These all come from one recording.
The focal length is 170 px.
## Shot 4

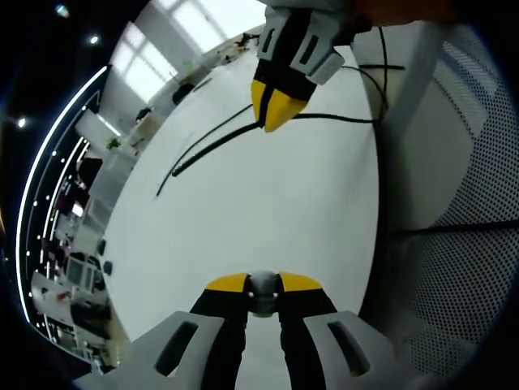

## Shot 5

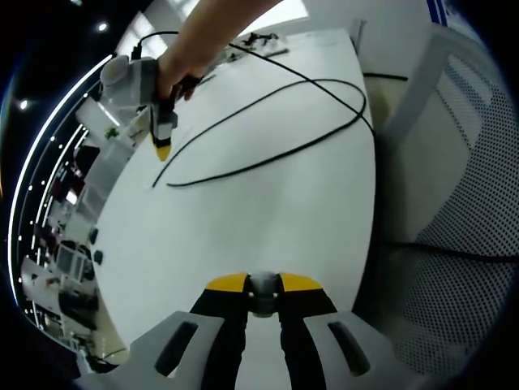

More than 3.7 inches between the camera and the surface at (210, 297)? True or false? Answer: false
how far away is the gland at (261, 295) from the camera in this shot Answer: 3.8 inches
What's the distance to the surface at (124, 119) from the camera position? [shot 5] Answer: 144.7 inches
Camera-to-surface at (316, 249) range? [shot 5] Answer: 7.8 inches
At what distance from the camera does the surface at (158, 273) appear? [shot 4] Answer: 12.2 inches
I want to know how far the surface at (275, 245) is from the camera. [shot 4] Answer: 8.9 inches
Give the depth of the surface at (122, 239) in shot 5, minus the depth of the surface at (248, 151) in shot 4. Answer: 2.4 inches
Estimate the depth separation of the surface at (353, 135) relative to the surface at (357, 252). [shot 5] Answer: 3.4 inches
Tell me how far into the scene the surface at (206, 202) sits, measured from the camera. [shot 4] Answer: 13.2 inches
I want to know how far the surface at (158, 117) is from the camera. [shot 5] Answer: 7.3 inches
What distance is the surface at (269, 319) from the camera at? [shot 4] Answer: 7.0 inches
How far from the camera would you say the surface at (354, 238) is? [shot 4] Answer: 7.2 inches
